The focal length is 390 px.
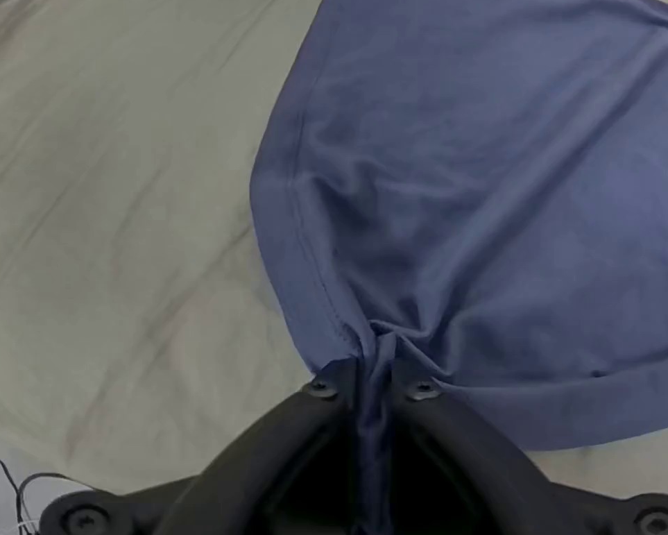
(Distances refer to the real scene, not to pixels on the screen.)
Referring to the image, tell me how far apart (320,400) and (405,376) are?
0.024 meters

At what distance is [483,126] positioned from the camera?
0.621ft

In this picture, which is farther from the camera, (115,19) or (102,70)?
(115,19)

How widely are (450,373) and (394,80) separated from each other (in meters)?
0.165

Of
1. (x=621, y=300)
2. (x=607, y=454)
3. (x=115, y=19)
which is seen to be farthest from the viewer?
(x=115, y=19)

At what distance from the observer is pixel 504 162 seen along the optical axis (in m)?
0.177

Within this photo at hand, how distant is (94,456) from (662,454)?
226 mm

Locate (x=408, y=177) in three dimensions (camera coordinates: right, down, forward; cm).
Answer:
(3.3, -4.0, 17.2)

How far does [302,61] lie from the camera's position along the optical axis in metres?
0.218

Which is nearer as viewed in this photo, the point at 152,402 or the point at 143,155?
the point at 152,402

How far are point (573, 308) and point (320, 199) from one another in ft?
0.377

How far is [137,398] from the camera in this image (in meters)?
0.138

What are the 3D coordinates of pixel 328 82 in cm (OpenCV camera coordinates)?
(-0.5, -10.5, 20.7)

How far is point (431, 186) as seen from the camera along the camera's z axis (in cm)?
16.8

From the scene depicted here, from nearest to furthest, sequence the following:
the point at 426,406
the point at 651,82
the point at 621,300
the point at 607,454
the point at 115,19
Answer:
the point at 426,406 < the point at 607,454 < the point at 621,300 < the point at 651,82 < the point at 115,19

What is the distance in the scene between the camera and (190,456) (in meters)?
0.130

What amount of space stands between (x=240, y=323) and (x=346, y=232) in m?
0.055

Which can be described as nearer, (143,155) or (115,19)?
(143,155)

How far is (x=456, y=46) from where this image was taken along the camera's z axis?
0.221 m

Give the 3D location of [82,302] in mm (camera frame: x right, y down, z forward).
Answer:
(-111, 20, 154)

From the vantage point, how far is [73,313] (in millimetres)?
151

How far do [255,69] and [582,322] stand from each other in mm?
224

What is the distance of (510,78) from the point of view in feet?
0.674
